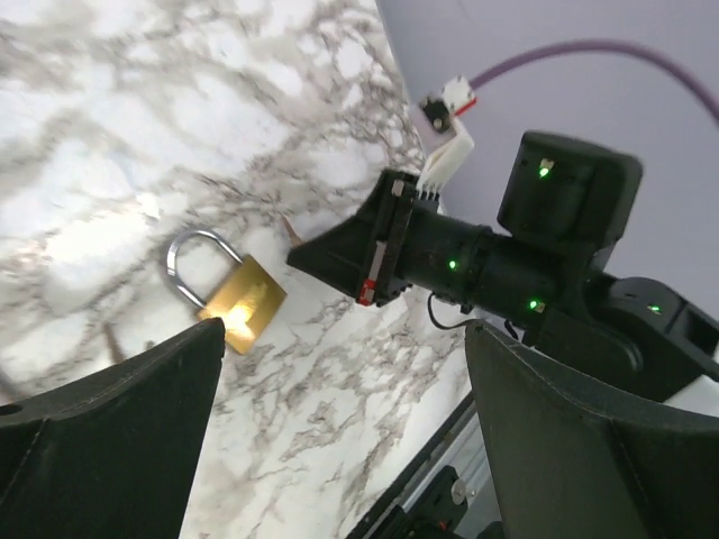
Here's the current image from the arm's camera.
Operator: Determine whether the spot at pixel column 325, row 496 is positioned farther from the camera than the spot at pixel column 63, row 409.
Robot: Yes
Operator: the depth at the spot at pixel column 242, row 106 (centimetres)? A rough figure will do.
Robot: 38 cm
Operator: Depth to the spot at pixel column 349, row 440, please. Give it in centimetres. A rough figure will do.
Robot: 44 cm
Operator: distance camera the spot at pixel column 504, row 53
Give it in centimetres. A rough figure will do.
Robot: 49 cm
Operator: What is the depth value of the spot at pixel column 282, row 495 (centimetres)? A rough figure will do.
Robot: 38 cm
